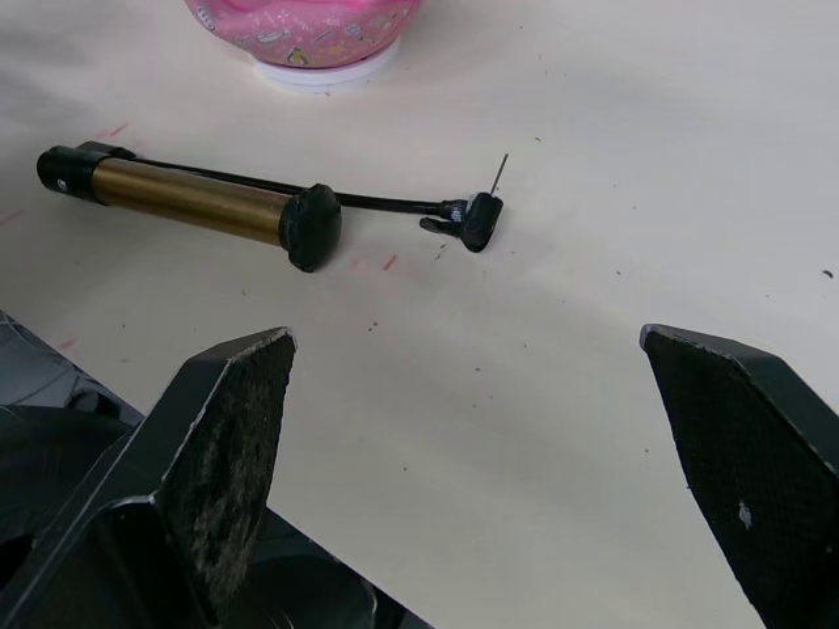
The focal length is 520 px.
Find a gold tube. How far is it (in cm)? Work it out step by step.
Pixel: (240, 210)
Edges: (183, 221), (195, 174)
Size in pixels = √((195 − 183)² + (221 − 174)²) = 49 px
Actual size ≈ 2.6 cm
Depth = focal length × actual size ÷ size in pixels = 520 × 2.6 ÷ 49 = 27.6 cm
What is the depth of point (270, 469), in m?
0.089
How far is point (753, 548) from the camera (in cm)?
7.0
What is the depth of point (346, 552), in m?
0.196
